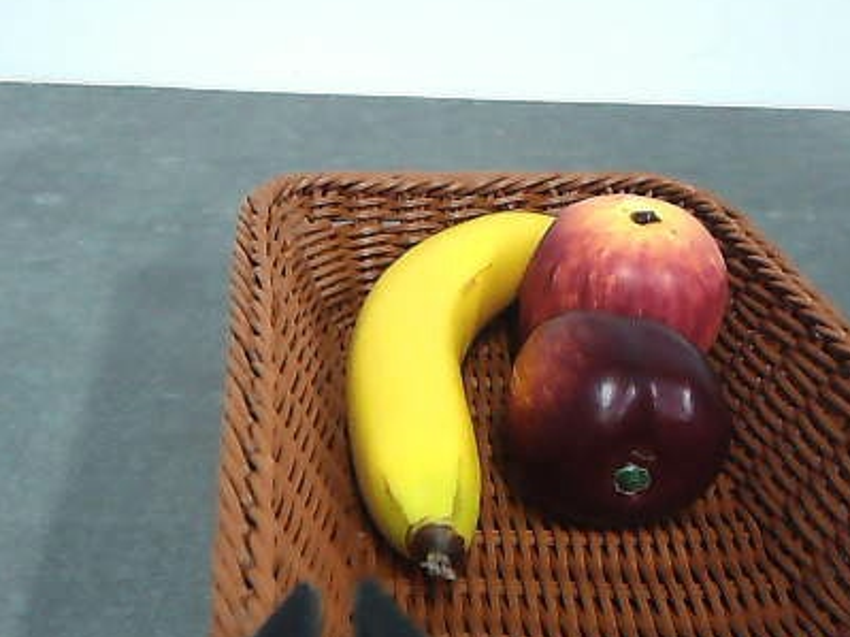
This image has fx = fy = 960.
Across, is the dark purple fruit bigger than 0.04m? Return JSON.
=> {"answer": true}
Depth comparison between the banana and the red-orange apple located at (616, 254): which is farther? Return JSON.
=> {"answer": "red-orange apple"}
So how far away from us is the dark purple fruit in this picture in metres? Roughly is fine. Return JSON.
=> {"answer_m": 0.27}
